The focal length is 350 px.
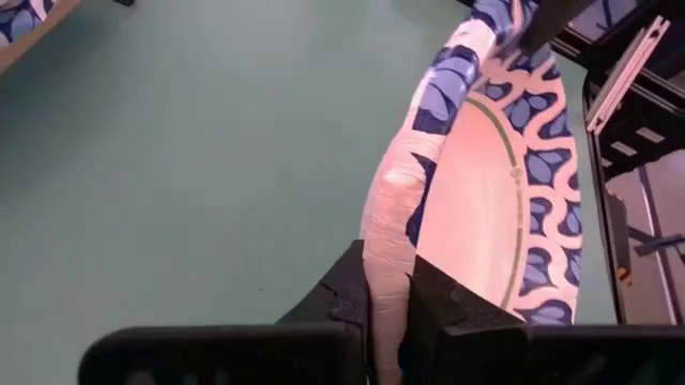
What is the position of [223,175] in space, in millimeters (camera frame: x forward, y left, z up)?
(267, 94, 16)

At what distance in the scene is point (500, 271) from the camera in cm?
17.3

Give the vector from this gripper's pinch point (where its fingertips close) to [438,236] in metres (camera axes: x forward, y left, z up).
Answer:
(0.045, -0.031, 0.001)

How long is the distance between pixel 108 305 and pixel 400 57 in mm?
369

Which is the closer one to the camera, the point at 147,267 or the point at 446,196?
the point at 446,196

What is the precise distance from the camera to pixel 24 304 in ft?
0.635

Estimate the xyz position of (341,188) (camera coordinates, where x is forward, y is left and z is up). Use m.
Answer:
(0.299, 0.003, 0.006)

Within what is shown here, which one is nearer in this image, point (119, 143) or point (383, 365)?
point (383, 365)

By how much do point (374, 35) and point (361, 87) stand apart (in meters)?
0.089

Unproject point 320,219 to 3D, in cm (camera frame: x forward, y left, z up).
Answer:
(27.9, 2.0, -1.9)

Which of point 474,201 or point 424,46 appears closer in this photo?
point 474,201

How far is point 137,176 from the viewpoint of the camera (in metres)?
0.244

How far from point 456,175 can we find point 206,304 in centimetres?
17.6

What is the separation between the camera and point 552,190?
17.6 cm

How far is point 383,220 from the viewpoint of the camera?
80 mm

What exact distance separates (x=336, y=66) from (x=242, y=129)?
0.435ft

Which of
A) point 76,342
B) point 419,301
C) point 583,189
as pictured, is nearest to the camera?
point 419,301

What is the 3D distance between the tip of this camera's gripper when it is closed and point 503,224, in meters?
0.097

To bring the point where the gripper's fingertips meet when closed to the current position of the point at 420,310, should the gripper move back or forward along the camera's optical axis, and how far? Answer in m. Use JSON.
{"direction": "back", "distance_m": 0.040}

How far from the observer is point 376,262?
8.1 cm

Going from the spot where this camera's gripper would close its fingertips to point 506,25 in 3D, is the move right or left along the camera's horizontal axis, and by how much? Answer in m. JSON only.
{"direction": "right", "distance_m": 0.041}

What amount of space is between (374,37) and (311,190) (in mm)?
224

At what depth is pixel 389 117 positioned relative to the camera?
0.357 meters

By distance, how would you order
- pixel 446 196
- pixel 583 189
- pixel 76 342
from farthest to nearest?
1. pixel 583 189
2. pixel 76 342
3. pixel 446 196

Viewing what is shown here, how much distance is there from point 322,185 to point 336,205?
2.1 cm

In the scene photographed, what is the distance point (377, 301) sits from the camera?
0.080 metres

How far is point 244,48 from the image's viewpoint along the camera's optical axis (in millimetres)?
330
